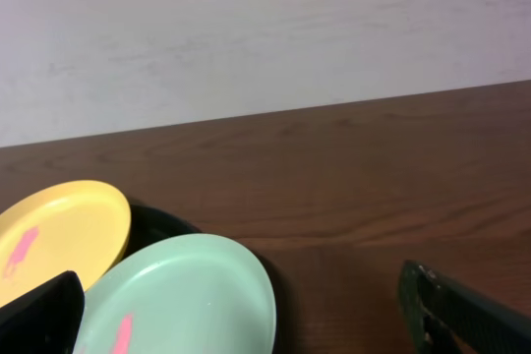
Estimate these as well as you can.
Which half of the photo should I crop off to remove the yellow plate at column 60, row 232, left or right?
Answer: left
Pulling the yellow plate at column 60, row 232 to centre it in the picture: is the trailing edge its right or left side?
Answer: left
